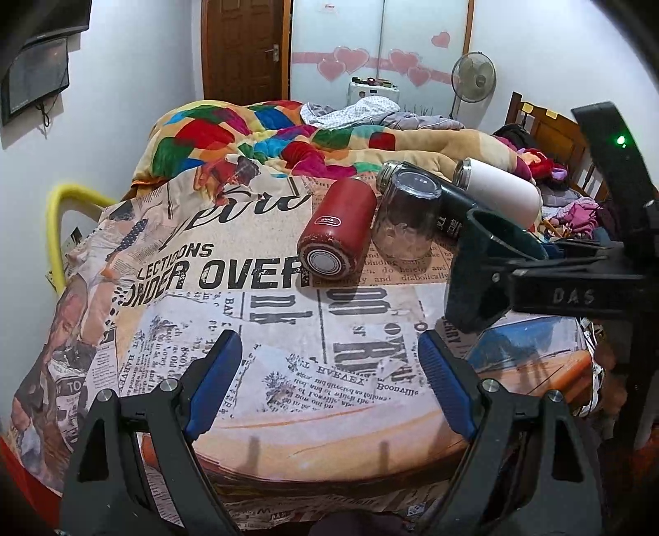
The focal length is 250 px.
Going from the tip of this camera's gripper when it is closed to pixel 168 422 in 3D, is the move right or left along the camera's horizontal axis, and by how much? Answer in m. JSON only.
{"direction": "left", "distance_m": 0.047}

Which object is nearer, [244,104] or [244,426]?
[244,426]

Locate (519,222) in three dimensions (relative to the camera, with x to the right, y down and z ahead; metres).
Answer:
(0.278, -0.064, 0.290)

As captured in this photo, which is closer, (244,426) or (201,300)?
(244,426)

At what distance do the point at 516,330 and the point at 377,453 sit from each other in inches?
7.57

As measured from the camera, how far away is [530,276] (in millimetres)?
89

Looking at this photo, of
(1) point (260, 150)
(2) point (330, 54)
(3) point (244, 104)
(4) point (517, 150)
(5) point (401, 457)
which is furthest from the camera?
(3) point (244, 104)

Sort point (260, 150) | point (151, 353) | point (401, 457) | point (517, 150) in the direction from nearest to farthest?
point (401, 457) → point (151, 353) → point (260, 150) → point (517, 150)

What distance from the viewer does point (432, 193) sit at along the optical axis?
0.228 metres

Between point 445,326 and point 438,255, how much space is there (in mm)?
96

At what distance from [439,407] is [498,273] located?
11.9 cm

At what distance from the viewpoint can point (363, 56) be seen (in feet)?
4.850

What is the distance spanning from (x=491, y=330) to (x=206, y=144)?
699 millimetres

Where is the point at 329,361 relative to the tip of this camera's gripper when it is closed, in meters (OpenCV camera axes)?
(0.000, 0.043, 0.065)

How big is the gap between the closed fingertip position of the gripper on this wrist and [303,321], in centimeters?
9.4

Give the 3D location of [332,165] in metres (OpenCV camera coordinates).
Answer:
(0.008, -0.254, 0.614)

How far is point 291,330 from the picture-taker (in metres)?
0.213

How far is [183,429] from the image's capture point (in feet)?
0.179

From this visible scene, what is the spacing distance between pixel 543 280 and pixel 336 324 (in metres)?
0.169

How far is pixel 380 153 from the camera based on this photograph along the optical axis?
658 millimetres

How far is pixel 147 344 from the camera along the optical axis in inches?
7.84

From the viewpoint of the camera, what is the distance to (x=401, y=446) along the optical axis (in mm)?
148

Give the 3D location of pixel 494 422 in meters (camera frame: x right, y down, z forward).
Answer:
(0.049, 0.046, 0.052)

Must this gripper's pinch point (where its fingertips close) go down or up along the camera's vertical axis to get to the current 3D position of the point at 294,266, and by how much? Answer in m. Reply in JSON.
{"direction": "up", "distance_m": 0.034}

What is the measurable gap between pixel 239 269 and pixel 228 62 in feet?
8.884

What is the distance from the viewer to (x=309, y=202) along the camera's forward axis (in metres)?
0.338

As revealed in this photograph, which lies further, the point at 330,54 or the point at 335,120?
the point at 330,54
